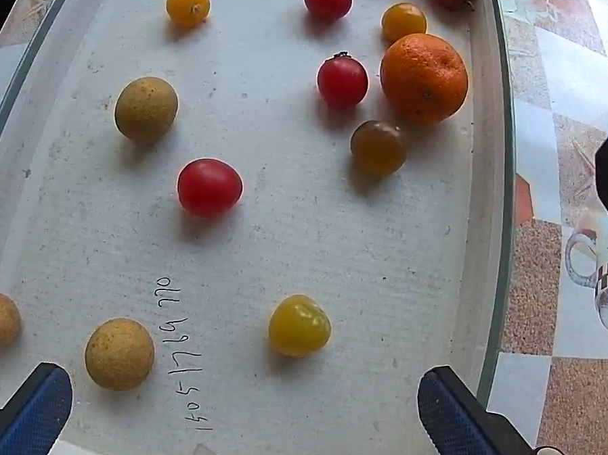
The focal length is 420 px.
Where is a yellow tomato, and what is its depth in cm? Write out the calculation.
Position in the image: (298, 324)
Edge pixels: (272, 311), (324, 346)
Span in pixels = √((324 - 272)² + (346 - 311)²) = 63 px
True span ≈ 2.3 cm
Distance = focal length · true span / span in pixels = 420 · 2.3 / 63 = 15.3 cm
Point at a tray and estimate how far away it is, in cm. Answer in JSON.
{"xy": [503, 259], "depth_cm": 13.1}
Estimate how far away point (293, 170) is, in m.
0.171
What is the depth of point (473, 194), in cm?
16.5
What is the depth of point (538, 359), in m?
0.154
